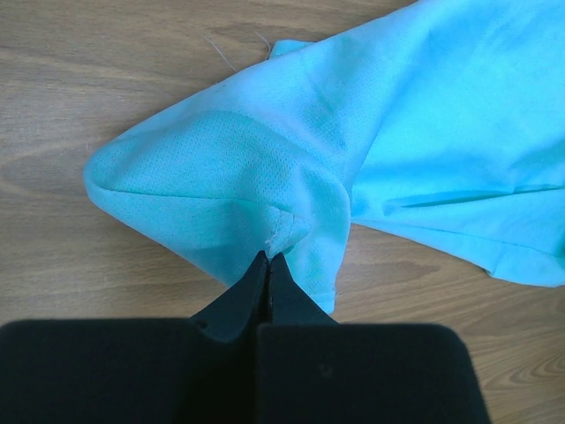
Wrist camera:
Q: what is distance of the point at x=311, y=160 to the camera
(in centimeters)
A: 16.9 cm
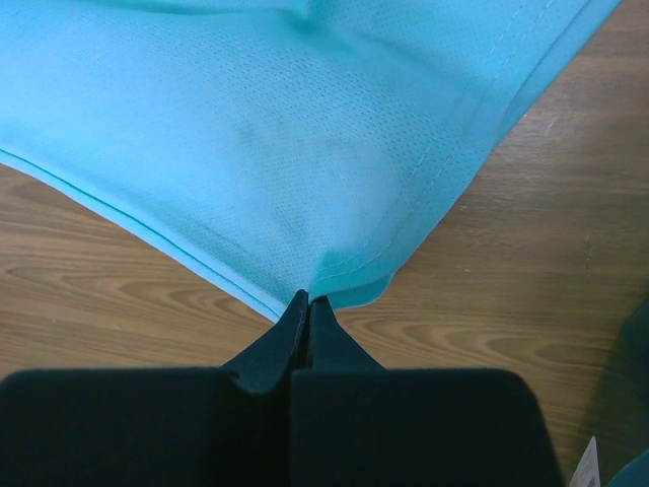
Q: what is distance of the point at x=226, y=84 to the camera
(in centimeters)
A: 13.8 cm
